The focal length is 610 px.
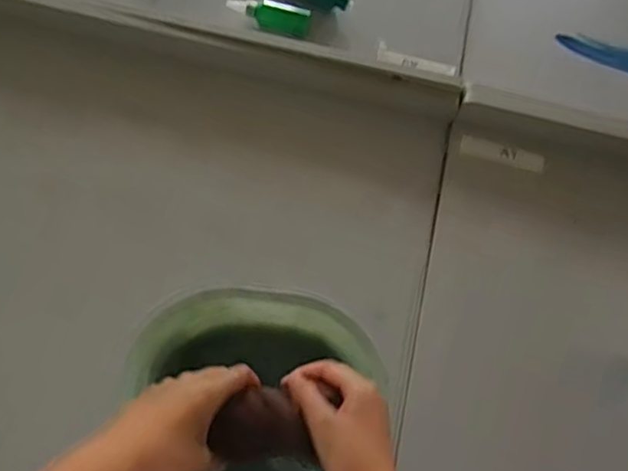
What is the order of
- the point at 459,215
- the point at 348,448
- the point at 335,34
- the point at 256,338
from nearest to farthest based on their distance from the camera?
1. the point at 348,448
2. the point at 256,338
3. the point at 459,215
4. the point at 335,34

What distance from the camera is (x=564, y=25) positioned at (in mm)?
914

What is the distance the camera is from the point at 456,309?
686 millimetres

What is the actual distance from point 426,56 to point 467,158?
0.573ft

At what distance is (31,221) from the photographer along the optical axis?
103.1 cm

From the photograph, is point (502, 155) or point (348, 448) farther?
point (502, 155)

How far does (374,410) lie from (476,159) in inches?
16.88

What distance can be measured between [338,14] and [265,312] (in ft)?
1.520

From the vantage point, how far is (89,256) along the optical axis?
43.84 inches

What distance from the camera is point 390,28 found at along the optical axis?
33.95 inches

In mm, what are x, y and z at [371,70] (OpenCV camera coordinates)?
(69, -204, 757)

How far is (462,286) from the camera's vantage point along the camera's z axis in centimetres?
70.4

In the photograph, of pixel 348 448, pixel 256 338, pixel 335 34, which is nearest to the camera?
pixel 348 448

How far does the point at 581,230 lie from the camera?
89.2cm

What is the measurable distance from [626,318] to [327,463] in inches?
23.69

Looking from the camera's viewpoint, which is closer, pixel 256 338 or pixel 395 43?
pixel 256 338

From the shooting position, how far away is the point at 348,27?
0.846m

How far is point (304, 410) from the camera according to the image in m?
0.425

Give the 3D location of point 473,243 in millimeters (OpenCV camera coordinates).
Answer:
(188, 10, 736)

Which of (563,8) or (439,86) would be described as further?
(563,8)

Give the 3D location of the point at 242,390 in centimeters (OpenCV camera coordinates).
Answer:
(-5.5, 11.7, 45.3)

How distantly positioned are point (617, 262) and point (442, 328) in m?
0.342

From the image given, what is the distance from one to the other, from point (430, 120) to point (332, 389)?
0.421 m
